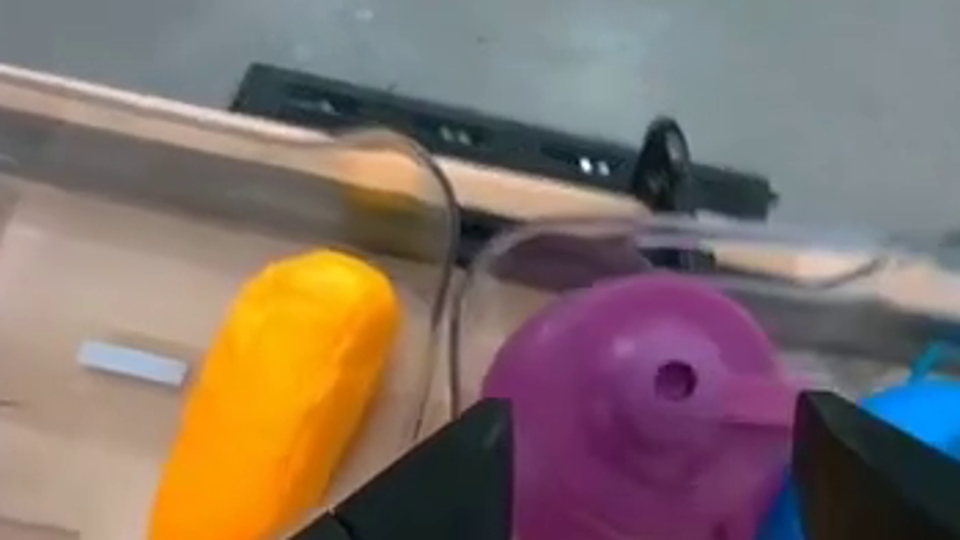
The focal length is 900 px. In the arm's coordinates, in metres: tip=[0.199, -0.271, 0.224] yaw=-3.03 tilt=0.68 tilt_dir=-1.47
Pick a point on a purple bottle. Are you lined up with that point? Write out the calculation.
Purple bottle: pixel (643, 434)
Going straight down, the gripper lands at: (653, 472)
Error right in the picture ≈ -0.001 m
Error up in the picture ≈ 0.006 m
Picture right, in the arm's axes = (cos(yaw), sin(yaw)) = (cos(-3.03), sin(-3.03)) = (-0.994, -0.111)
Picture up, in the arm's axes = (-sin(yaw), cos(yaw)) = (0.111, -0.994)
Move = error right × picture right + error up × picture up = -0.001 × (-0.994, -0.111) + 0.006 × (0.111, -0.994) = (0.002, -0.006) m
Target = tip + move = (0.199, -0.271) + (0.002, -0.006) = (0.201, -0.277) m
Distance to move = √(0.002² + (-0.006)²) = 0.006 m
Lined up (within 0.02 m)? 0.006 < 0.02, so yes
